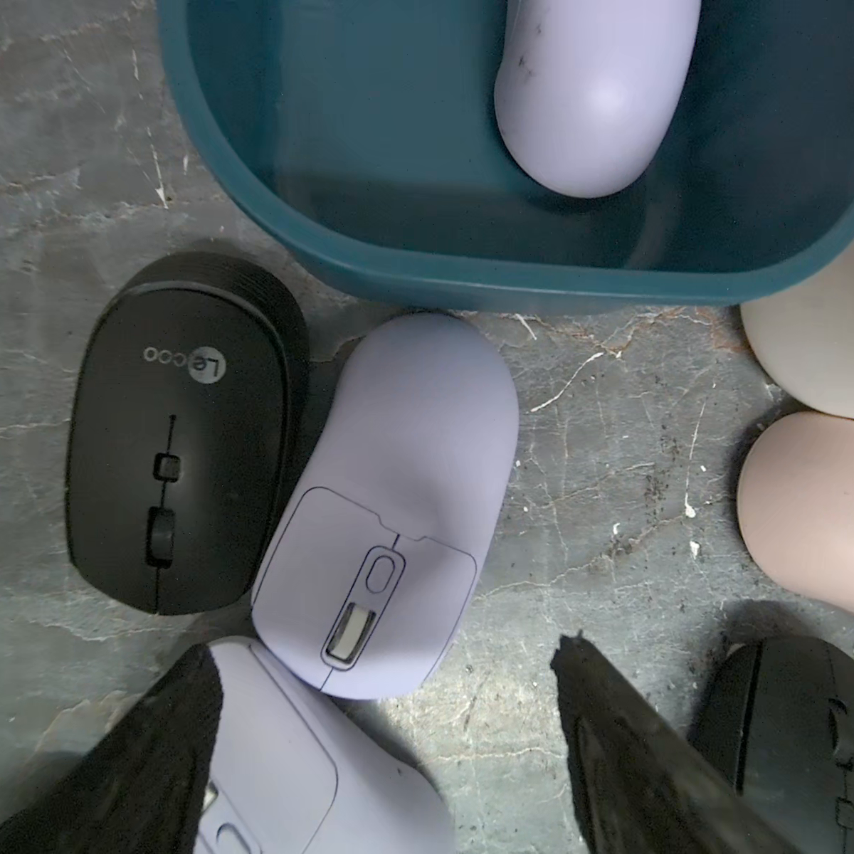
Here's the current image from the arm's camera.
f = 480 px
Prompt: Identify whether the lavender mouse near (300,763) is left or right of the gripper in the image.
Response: It's left for the lavender mouse near (300,763).

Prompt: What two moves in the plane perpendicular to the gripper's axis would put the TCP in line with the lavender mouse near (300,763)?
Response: Shift 0.9 in to the left and 1.7 in down.

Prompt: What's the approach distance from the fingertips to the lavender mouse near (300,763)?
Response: I'd say 0.4 in.

